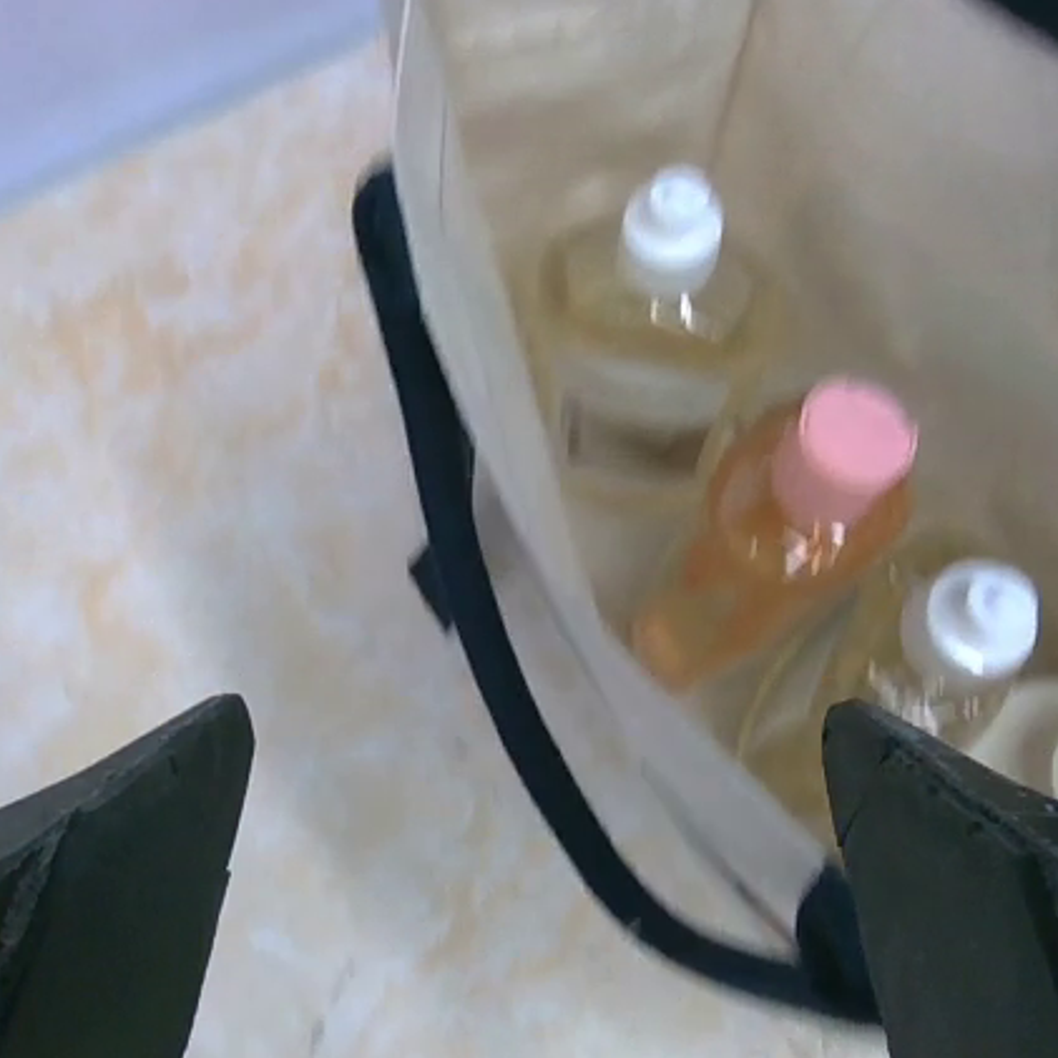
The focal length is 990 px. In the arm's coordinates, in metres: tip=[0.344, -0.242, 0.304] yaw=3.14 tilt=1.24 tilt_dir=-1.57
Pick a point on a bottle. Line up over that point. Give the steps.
Bottle: at (807, 501)
Going straight down, the gripper lands at: (549, 882)
Gap right in the picture ≈ 0.073 m
Gap up in the picture ≈ 0.086 m
Picture right, in the arm's axes = (cos(yaw), sin(yaw)) = (cos(3.14), sin(3.14)) = (-1.000, 0.002)
Picture up, in the arm's axes = (-sin(yaw), cos(yaw)) = (-0.002, -1.000)
Move = gap right * picture right + gap up * picture up = 0.073 * (-1.000, 0.002) + 0.086 * (-0.002, -1.000) = (-0.073, -0.086) m
New position = tip + move = (0.344, -0.242) + (-0.073, -0.086) = (0.271, -0.328) m
Distance to move = sqrt((-0.073)^2 + (-0.086)^2) = 0.113 m
Lined up before moving (within 0.02 m)? 0.113 >= 0.02, so no
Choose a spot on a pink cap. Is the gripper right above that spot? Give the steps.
Pink cap: at (853, 446)
Going straight down, the gripper lands at: (549, 882)
Gap right in the picture ≈ 0.079 m
Gap up in the picture ≈ 0.090 m
Picture right, in the arm's axes = (cos(yaw), sin(yaw)) = (cos(3.14), sin(3.14)) = (-1.000, 0.002)
Picture up, in the arm's axes = (-sin(yaw), cos(yaw)) = (-0.002, -1.000)
Move = gap right * picture right + gap up * picture up = 0.079 * (-1.000, 0.002) + 0.090 * (-0.002, -1.000) = (-0.079, -0.090) m
New position = tip + move = (0.344, -0.242) + (-0.079, -0.090) = (0.265, -0.332) m
Distance to move = sqrt((-0.079)^2 + (-0.090)^2) = 0.120 m
Lined up (within 0.02 m)? 0.120 >= 0.02, so no
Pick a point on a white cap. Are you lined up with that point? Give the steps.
White cap: at (674, 219)
Going straight down, the gripper lands at: (549, 882)
Gap right in the picture ≈ 0.039 m
Gap up in the picture ≈ 0.170 m
Picture right, in the arm's axes = (cos(yaw), sin(yaw)) = (cos(3.14), sin(3.14)) = (-1.000, 0.002)
Picture up, in the arm's axes = (-sin(yaw), cos(yaw)) = (-0.002, -1.000)
Move = gap right * picture right + gap up * picture up = 0.039 * (-1.000, 0.002) + 0.170 * (-0.002, -1.000) = (-0.039, -0.170) m
New position = tip + move = (0.344, -0.242) + (-0.039, -0.170) = (0.305, -0.412) m
Distance to move = sqrt((-0.039)^2 + (-0.170)^2) = 0.174 m
Lined up (within 0.02 m)? 0.174 >= 0.02, so no
